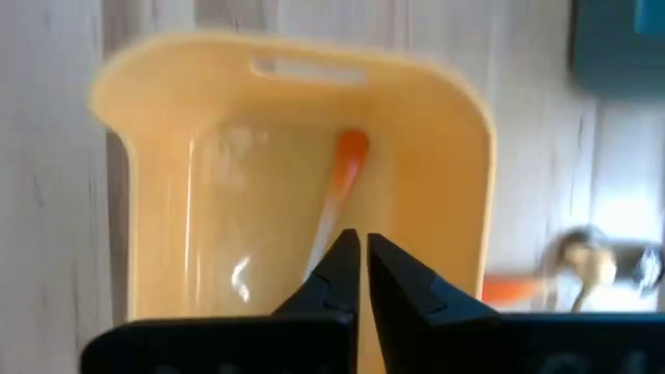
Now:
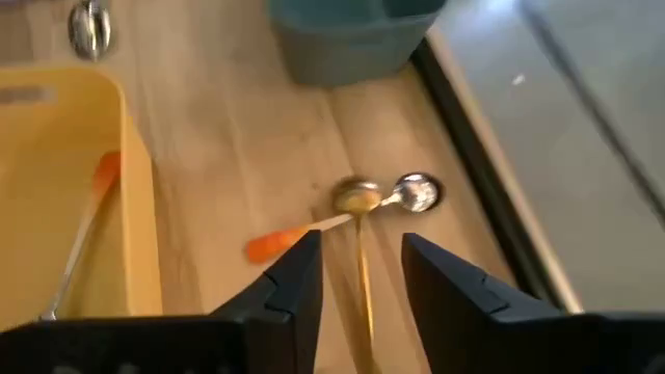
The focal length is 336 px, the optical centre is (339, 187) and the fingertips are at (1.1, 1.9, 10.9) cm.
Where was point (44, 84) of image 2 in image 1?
[363, 74]
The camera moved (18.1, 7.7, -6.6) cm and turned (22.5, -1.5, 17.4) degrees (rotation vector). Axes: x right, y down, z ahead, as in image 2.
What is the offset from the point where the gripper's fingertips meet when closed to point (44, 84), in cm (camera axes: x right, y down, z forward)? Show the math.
Match in image 1: (363, 74)
Lens distortion: small
With the camera's turn undone = (363, 74) rotated by (-22.5, 1.5, -17.4) degrees = (357, 205)
Shift in x = 357 - 44 = 313 px
Pixels from centre = 357 - 339 = 18 px
Depth = (focal length × move right - pixels from centre × move ahead) / shift = (336 × 18.1 - 18 × (-6.6)) / 313 = (6081.6 - (-118.8)) / 313 = 6200.4 / 313 = 19.8 cm
Right of the camera ≈ -17.7 cm
Down from the camera ≈ -6.1 cm
From the fingertips = (right, down, depth) - fingertips = (-17.7, -6.1, 19.8) - (1.1, 1.9, 10.9) = (-18.8, -8.0, 8.9) cm
Would the fingertips close on that exact spot? no
